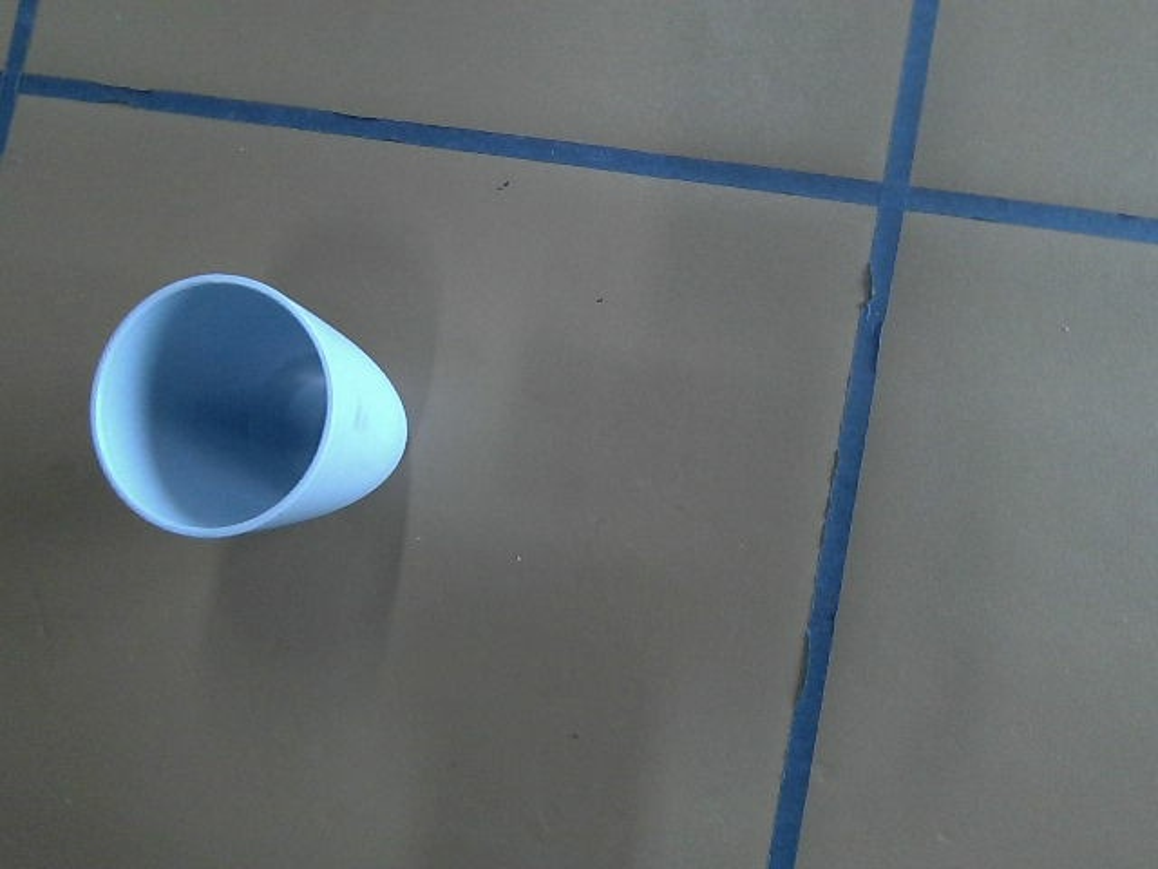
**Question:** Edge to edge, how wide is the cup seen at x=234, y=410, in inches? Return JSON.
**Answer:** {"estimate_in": 3.8}

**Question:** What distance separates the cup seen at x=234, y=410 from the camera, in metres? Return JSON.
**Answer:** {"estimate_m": 0.329}

